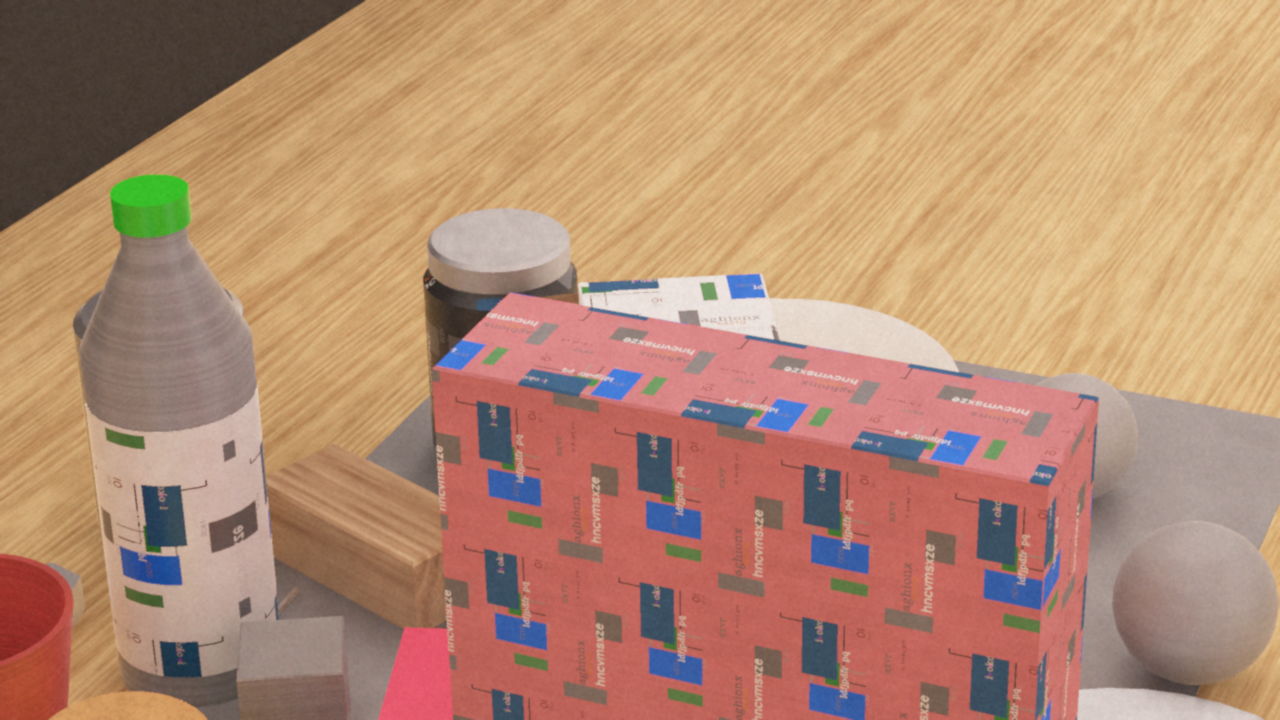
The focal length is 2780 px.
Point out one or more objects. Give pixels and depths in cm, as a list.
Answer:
- block (293, 670): 108.9 cm
- ball (1195, 603): 110.2 cm

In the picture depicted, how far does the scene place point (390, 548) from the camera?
3.855 feet

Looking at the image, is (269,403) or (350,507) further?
(269,403)

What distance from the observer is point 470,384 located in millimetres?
809

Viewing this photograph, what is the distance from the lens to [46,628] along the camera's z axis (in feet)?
3.570

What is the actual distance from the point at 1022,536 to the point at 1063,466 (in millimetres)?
22

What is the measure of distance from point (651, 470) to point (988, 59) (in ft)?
3.289

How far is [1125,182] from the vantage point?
5.192 feet

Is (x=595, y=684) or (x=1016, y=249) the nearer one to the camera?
(x=595, y=684)

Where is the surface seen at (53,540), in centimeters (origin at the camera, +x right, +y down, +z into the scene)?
(-26.6, 8.2, 125.9)

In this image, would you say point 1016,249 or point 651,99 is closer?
point 1016,249

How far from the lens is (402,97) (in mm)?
1712

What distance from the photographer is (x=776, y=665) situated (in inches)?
31.90

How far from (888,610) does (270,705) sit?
379 mm

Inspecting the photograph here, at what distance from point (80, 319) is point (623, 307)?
0.324 meters

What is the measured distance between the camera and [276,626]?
1.117 metres

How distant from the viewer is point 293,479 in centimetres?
122.7

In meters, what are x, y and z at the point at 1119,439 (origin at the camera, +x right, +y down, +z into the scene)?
(0.214, 0.036, 1.242)
